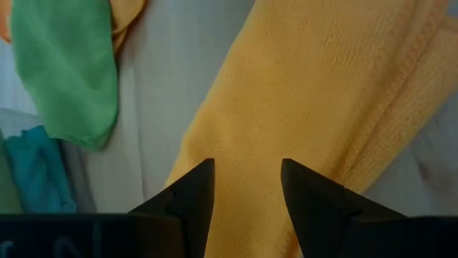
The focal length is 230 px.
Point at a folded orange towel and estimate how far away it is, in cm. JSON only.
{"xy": [286, 94], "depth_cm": 12.2}
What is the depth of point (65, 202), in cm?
20.6
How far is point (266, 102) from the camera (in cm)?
12.7
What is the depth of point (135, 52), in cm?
20.8
